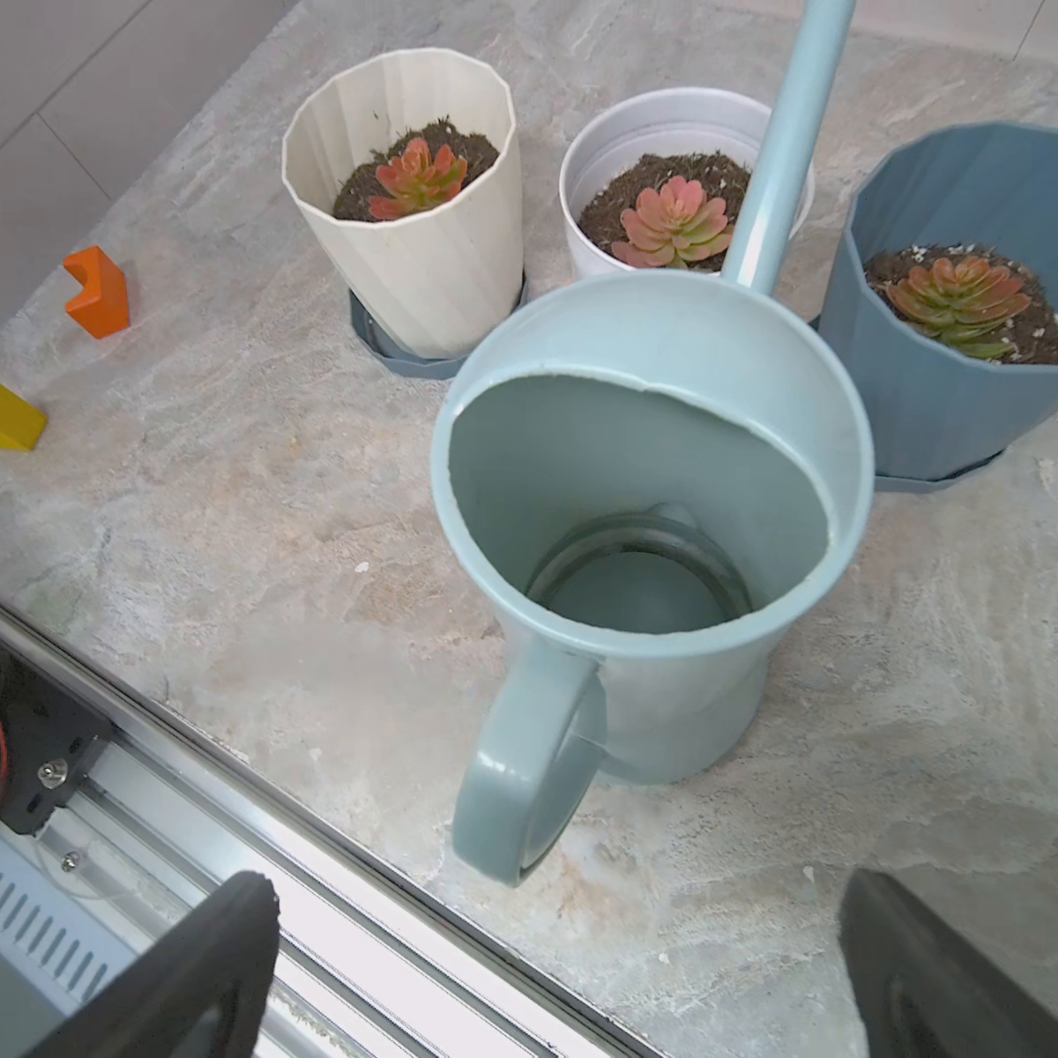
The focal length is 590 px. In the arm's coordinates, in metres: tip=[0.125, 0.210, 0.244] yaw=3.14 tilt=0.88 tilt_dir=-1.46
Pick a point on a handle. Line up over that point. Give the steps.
Handle: at (521, 762)
Going straight down, the gripper lands at: (623, 858)
Gap right in the picture ≈ -0.015 m
Gap up in the picture ≈ 0.024 m
Picture right, in the arm's axes = (cos(yaw), sin(yaw)) = (cos(3.14), sin(3.14)) = (-1.000, 0.002)
Picture up, in the arm's axes = (-sin(yaw), cos(yaw)) = (-0.002, -1.000)
Move = gap right · picture right + gap up · picture up = -0.015 · (-1.000, 0.002) + 0.024 · (-0.002, -1.000) = (0.015, -0.024) m
Target = tip + move = (0.125, 0.210) + (0.015, -0.024) = (0.140, 0.186) m
Length of the move = √(0.015² + (-0.024)²) = 0.028 m
Lined up already (within 0.02 m)? 0.028 ≥ 0.02, so no
